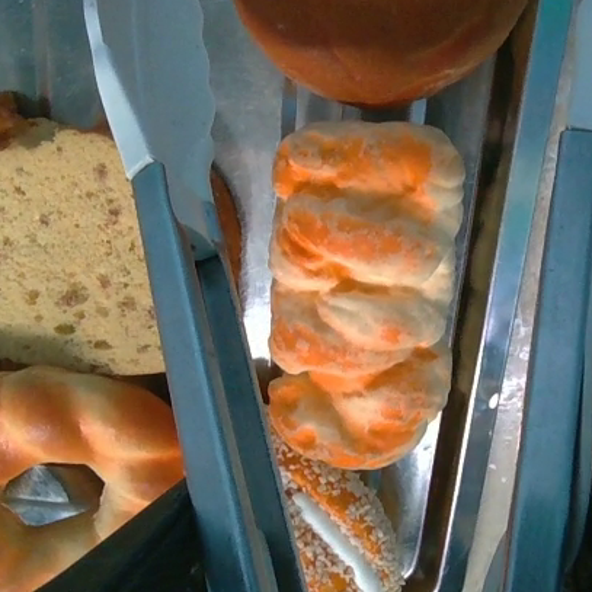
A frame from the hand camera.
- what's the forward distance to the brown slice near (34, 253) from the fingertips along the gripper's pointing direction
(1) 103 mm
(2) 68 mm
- (1)
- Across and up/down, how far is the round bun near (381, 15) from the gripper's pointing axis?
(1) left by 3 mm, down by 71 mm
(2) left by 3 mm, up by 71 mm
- (2)
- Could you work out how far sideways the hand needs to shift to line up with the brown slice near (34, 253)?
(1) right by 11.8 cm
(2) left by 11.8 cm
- (2)
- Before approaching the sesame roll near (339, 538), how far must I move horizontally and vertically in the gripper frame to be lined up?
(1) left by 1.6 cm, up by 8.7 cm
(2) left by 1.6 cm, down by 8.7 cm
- (2)
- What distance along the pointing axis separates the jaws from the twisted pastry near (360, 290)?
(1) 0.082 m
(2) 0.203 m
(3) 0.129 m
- (1)
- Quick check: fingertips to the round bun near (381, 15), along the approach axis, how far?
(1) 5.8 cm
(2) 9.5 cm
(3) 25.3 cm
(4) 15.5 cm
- (2)
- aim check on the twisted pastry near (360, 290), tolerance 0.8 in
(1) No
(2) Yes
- (2)
